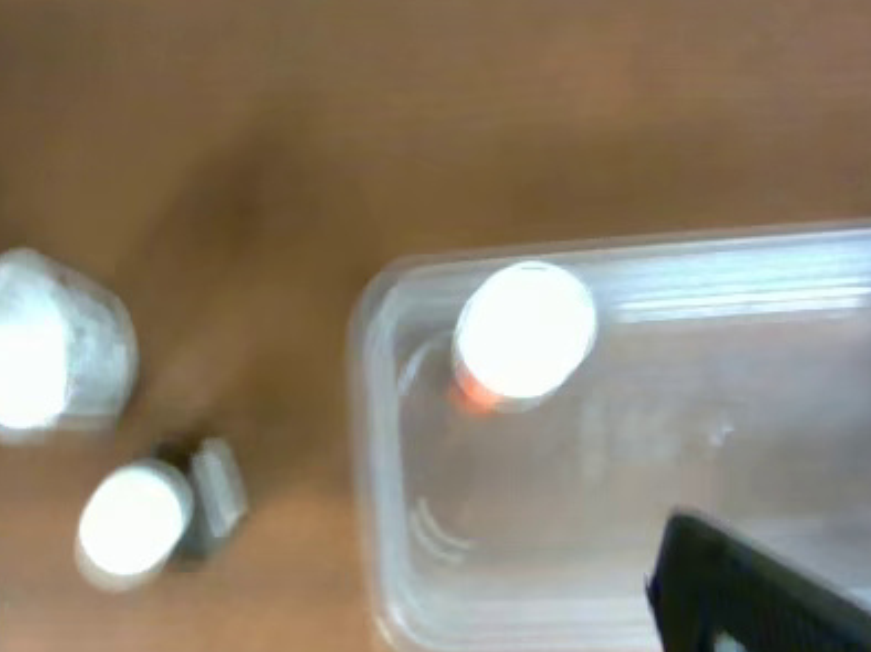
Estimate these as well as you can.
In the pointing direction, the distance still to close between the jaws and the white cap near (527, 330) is 11.0 centimeters.
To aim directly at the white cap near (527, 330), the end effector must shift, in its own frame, down.
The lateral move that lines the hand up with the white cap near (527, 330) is 5.7 centimeters right.
